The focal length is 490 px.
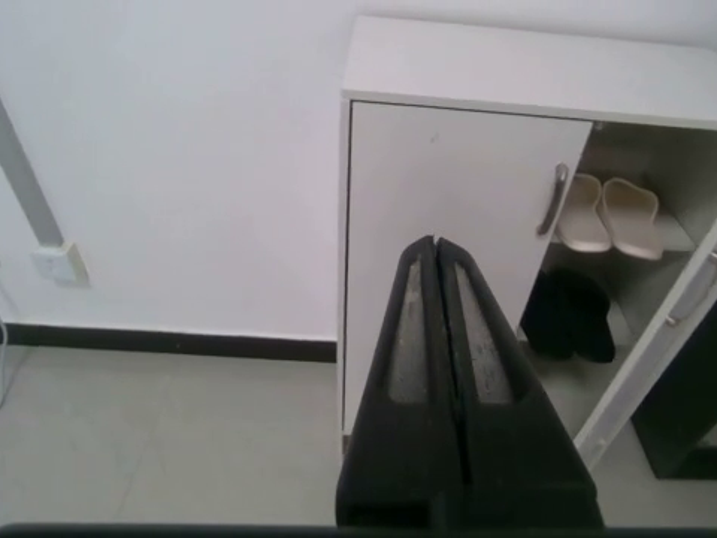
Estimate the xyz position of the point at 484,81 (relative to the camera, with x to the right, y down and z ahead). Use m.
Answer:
(0.126, -0.187, 0.479)

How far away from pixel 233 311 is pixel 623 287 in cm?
75.4

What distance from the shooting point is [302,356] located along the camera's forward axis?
1.103 meters

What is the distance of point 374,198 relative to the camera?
512mm

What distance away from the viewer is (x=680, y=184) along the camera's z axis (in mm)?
675

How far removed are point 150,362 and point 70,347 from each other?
7.20 inches

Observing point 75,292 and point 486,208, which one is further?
point 75,292

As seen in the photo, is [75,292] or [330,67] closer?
[330,67]

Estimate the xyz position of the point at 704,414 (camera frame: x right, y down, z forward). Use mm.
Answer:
(593, 250, 786)

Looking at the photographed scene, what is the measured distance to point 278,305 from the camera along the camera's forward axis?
1.018 m

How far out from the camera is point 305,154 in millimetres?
791

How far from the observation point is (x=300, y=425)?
1.009 m

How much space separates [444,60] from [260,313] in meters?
0.671

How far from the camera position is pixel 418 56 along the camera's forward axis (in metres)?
0.526

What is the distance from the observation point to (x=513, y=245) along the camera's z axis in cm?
55.4

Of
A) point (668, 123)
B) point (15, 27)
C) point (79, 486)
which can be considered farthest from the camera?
point (79, 486)

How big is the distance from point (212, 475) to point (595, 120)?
0.875 m

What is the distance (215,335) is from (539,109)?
0.842 meters

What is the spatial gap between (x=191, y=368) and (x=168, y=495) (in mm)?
270

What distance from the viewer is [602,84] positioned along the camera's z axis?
49.7 centimetres

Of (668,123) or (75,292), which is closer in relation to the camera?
(668,123)

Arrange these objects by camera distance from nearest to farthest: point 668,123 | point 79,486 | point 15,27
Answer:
point 668,123 < point 15,27 < point 79,486

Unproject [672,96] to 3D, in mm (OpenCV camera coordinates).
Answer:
(326, -180, 483)
